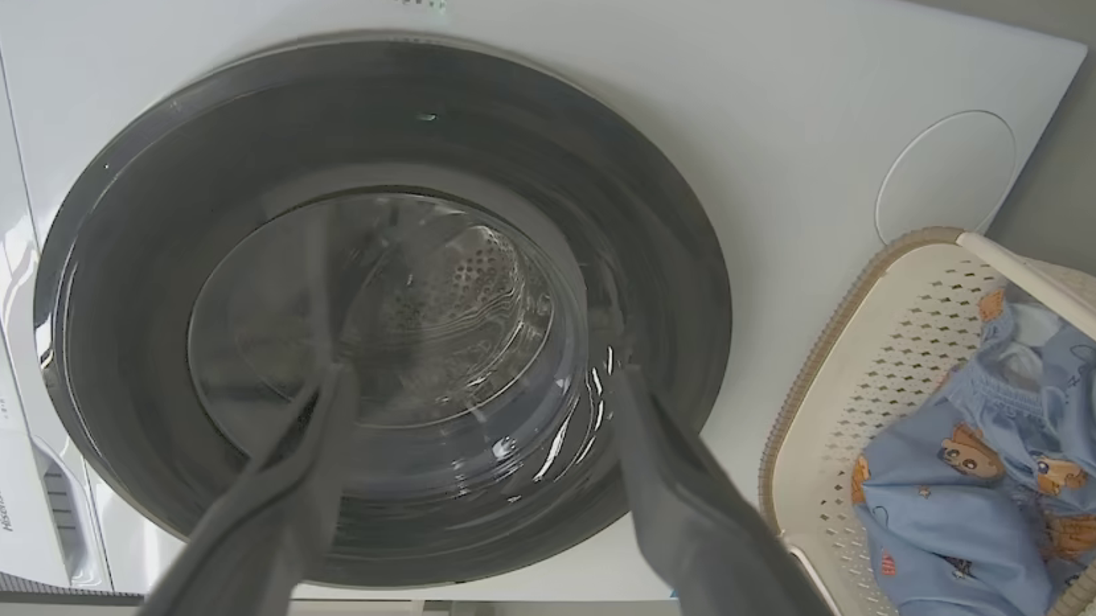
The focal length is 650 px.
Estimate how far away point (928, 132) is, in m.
0.429
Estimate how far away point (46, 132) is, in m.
0.378
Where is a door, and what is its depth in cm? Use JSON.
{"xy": [123, 239], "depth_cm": 37.9}
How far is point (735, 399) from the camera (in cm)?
52.9
